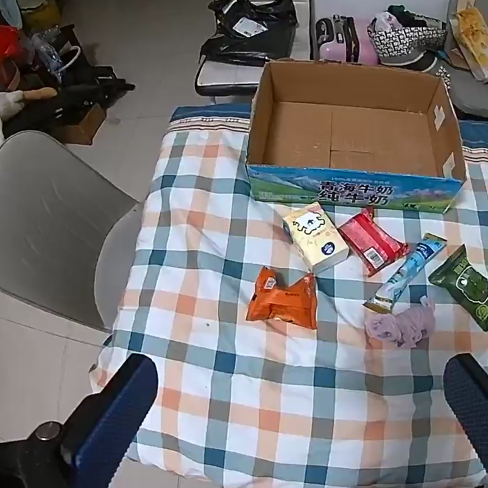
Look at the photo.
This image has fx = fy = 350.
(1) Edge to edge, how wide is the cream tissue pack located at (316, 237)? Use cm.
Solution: Approximately 6.6 centimeters.
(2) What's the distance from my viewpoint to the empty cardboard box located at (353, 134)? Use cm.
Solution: Approximately 61.4 centimeters.
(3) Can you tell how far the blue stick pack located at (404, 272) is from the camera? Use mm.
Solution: Approximately 494 millimeters.
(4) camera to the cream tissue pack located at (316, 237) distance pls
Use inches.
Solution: Approximately 20.4 inches.
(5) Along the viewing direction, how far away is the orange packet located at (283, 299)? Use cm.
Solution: Approximately 47.1 centimeters.
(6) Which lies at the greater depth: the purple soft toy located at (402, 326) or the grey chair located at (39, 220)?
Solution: The grey chair.
